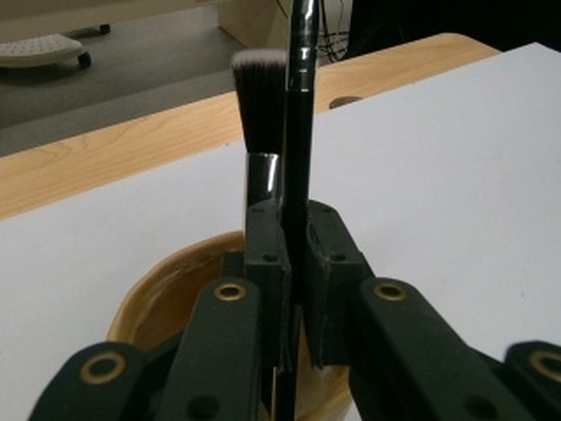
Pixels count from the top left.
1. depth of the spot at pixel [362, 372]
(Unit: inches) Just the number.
2.9
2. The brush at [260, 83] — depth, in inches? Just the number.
3.6
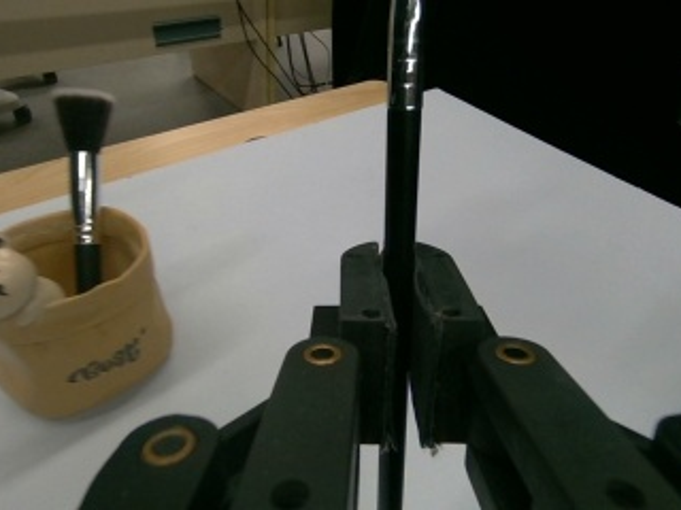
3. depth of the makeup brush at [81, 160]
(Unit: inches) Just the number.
8.9
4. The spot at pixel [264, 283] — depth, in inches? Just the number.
12.4
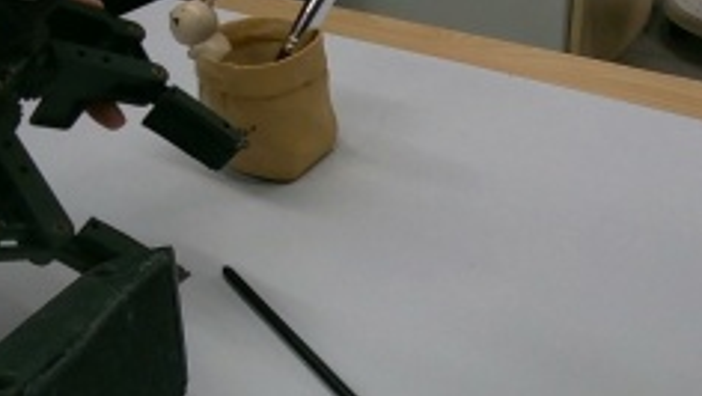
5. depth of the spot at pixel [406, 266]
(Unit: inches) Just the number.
12.8
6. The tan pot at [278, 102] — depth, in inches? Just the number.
14.5
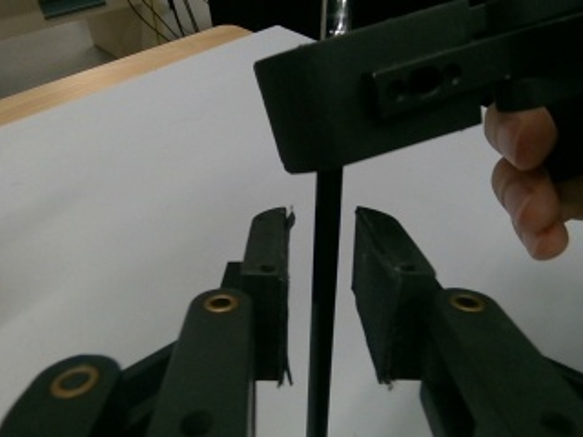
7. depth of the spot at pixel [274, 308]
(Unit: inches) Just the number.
3.2
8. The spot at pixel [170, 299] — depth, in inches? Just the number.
9.3
